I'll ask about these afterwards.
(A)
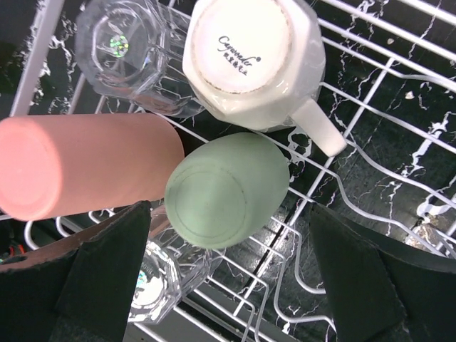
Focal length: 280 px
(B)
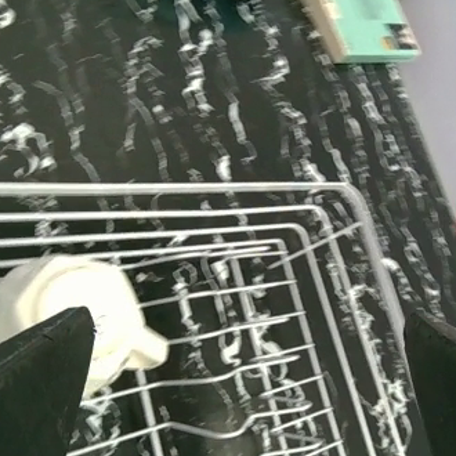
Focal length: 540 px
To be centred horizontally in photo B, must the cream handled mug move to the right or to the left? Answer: Right
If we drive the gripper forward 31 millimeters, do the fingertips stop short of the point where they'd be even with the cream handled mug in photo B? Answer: Yep
